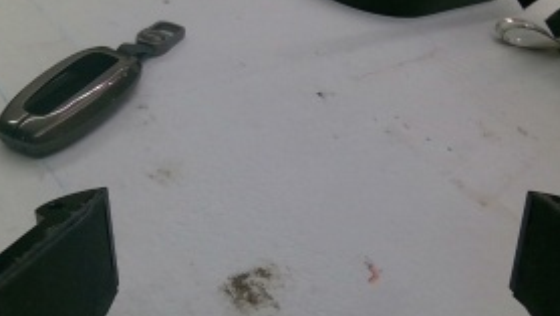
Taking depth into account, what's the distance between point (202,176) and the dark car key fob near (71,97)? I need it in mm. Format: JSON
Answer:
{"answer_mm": 76}
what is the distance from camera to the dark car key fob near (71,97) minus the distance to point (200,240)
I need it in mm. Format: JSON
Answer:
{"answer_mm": 30}
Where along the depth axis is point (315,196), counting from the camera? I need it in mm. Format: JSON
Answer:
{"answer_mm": 219}
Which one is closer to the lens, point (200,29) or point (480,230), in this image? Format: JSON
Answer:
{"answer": "point (480,230)"}
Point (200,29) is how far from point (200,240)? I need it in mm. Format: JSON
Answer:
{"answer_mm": 197}
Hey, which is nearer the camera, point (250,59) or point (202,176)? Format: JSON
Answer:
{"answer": "point (202,176)"}
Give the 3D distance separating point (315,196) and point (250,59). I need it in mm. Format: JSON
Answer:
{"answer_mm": 132}
